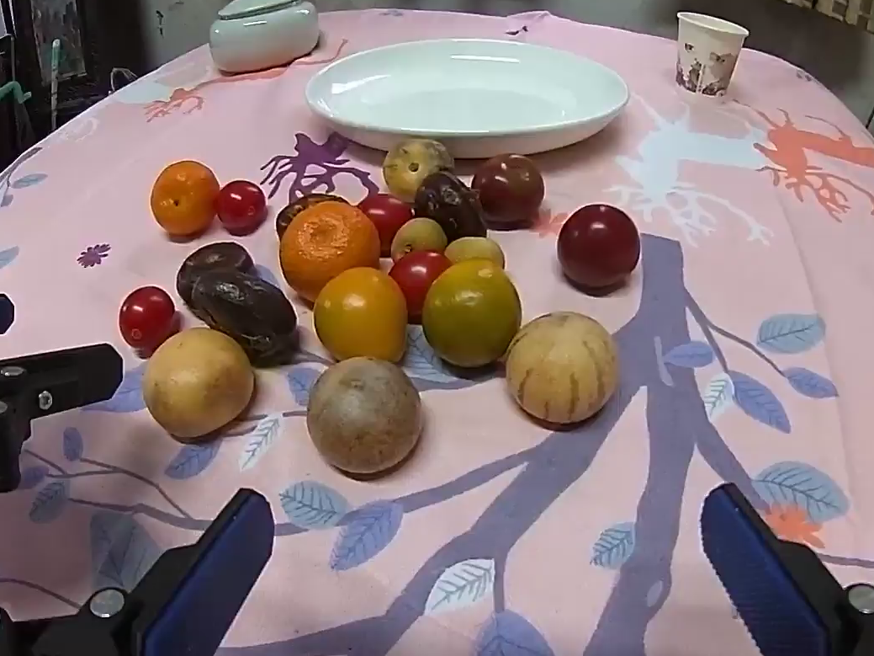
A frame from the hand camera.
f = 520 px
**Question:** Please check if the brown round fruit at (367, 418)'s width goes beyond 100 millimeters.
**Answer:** no

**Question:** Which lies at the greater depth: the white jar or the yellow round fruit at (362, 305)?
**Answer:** white jar

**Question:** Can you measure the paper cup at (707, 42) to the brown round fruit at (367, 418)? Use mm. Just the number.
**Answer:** 455

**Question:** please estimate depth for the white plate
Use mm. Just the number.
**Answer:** 411

